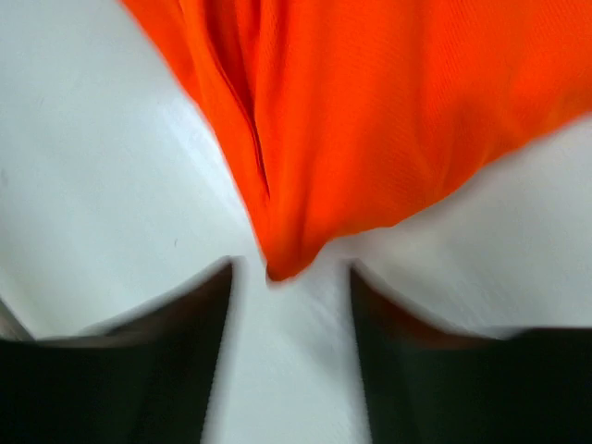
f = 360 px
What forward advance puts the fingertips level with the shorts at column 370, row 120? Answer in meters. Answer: That'd be 0.041 meters.
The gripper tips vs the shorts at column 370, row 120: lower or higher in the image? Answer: The gripper tips are lower in the image.
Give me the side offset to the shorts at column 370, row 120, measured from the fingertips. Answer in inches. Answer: 1.3 inches to the right.
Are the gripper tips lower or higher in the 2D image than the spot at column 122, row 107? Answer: The gripper tips are lower in the 2D image.
